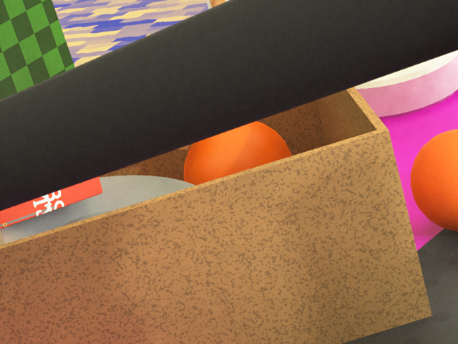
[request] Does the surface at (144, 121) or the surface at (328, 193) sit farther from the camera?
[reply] The surface at (328, 193).
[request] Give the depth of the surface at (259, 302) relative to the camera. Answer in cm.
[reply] ~61.5 centimeters.
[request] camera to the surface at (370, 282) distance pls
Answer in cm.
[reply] ~61.9 centimeters.
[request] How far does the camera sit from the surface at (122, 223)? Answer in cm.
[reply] ~58.8 centimeters.
